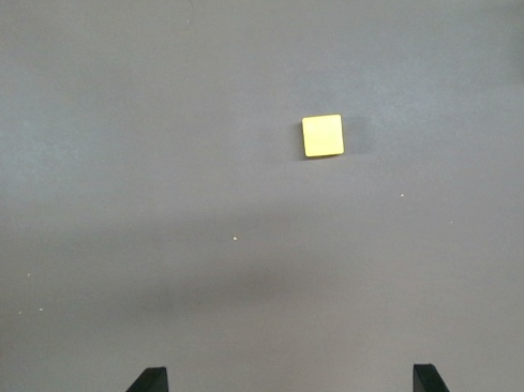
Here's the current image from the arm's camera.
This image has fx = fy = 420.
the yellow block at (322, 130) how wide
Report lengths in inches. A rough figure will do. 2 inches.
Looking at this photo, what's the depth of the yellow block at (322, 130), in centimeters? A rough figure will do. 52 centimeters.
